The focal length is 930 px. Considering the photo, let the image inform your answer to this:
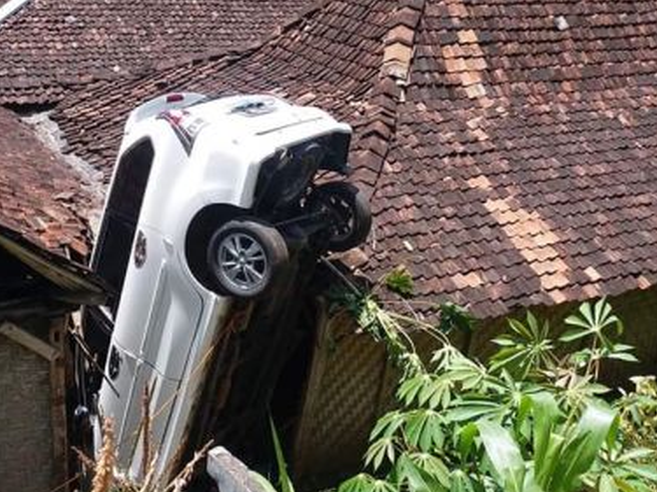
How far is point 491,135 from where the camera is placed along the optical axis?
26.3ft

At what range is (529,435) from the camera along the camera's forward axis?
383 centimetres

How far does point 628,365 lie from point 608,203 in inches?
58.7

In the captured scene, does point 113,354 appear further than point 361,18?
No

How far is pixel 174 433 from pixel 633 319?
4090 millimetres

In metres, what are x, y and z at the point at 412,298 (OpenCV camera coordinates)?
(0.58, 0.36, 6.44)

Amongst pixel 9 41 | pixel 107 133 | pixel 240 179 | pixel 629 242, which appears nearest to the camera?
pixel 240 179

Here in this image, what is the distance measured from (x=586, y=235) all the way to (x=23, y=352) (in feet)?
14.5

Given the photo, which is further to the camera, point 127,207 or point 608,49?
point 608,49

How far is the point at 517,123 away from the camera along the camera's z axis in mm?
8228

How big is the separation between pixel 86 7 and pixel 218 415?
25.2 ft

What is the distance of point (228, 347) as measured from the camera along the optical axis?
5941 mm

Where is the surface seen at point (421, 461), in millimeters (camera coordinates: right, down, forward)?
(377, 875, 3761)

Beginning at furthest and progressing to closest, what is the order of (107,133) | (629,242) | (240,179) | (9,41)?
(9,41)
(107,133)
(629,242)
(240,179)

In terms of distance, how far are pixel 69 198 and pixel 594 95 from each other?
16.1ft

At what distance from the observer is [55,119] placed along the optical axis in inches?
378

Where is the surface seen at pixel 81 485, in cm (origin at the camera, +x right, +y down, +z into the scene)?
(-173, 168, 644)

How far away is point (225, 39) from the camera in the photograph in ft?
41.3

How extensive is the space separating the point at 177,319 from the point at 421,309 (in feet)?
5.53

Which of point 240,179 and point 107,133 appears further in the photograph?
point 107,133

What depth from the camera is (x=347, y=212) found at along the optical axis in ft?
20.3

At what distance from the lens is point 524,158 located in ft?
26.1

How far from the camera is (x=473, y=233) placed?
7167 millimetres
